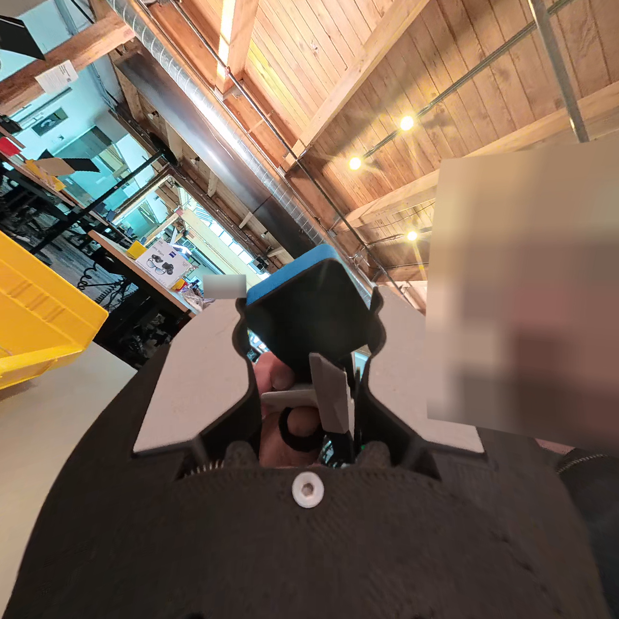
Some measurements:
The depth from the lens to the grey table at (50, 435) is 26.4 cm.
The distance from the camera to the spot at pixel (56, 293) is 33.8 cm.
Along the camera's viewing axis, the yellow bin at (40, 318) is 32.8 cm out.
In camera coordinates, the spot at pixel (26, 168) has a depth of 252.8 cm.
